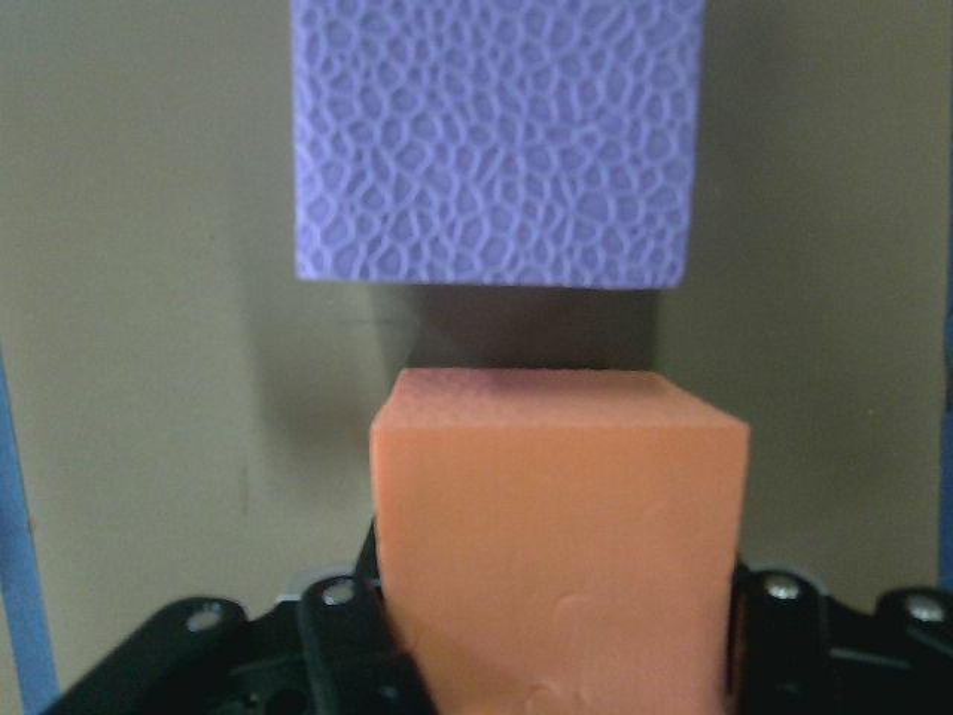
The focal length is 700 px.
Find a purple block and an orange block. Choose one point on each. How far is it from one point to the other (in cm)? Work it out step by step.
Purple block: pixel (499, 142), depth ≈ 10.2 cm
Orange block: pixel (559, 522), depth ≈ 10.8 cm
Gap in the image plane ≈ 5.8 cm
Depth gap = 10.8 - 10.2 = 0.6 cm
Total distance = sqrt(gap in the image plane^2 + depth gap^2) = sqrt(5.8^2 + 0.6^2) = 5.8 cm
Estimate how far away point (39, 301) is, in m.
0.17
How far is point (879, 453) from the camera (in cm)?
17.9
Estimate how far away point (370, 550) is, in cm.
12.3
